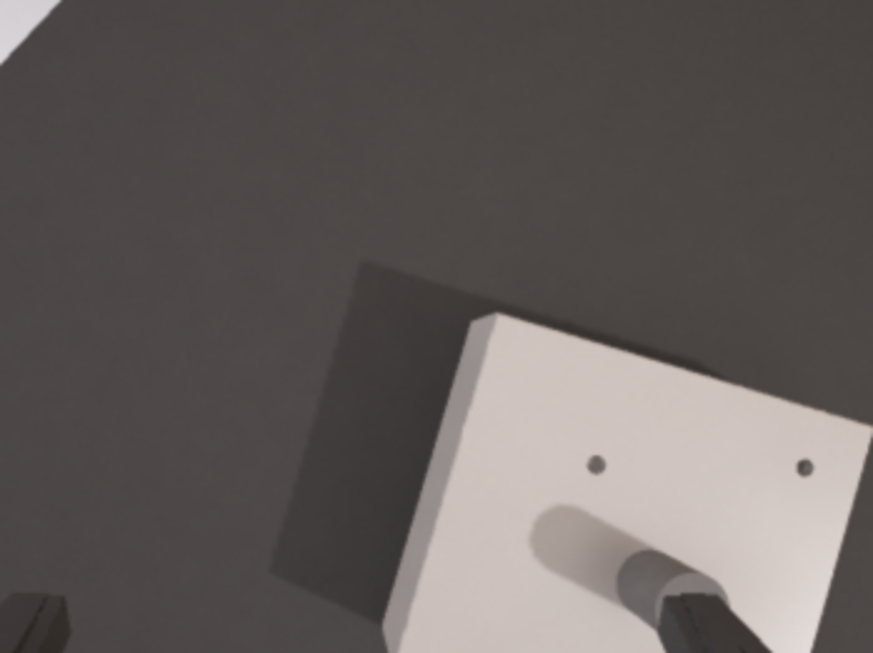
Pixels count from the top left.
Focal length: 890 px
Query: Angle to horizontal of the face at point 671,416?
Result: About 0°
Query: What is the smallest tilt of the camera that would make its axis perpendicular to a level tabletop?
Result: About 8°
